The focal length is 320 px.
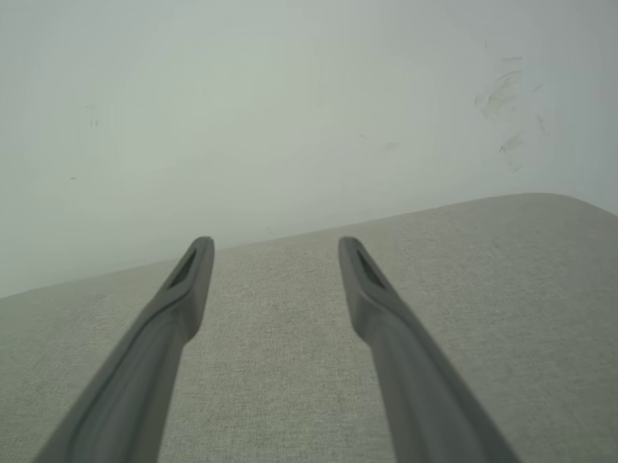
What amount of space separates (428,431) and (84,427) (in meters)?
0.061

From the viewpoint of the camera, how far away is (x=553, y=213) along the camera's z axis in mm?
419

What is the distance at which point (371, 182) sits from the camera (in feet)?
2.078

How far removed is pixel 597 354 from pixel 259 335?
0.266 m

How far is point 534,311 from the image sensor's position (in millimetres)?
284

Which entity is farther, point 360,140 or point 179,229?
point 179,229

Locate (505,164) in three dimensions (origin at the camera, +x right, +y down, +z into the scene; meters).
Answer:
(0.366, -0.125, 0.624)

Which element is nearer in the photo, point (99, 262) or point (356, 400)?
point (356, 400)

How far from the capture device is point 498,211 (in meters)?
0.445

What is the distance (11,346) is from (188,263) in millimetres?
482

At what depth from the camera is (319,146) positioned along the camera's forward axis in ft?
1.976

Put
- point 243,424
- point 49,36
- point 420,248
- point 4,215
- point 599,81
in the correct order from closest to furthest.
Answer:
point 243,424
point 420,248
point 49,36
point 599,81
point 4,215

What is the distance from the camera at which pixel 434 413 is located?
0.060 m

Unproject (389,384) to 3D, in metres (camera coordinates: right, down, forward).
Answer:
(0.018, 0.034, 0.072)

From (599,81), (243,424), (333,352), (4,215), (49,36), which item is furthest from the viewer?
(4,215)

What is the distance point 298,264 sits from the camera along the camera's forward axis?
411mm

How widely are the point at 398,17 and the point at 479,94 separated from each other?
19.2 centimetres

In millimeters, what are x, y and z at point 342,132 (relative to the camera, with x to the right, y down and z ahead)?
(61, -184, 591)

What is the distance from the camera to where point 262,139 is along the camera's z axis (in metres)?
0.594

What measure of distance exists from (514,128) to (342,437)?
603mm

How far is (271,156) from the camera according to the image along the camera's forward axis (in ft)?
1.995

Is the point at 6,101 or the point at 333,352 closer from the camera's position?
the point at 333,352

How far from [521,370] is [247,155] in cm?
52.1
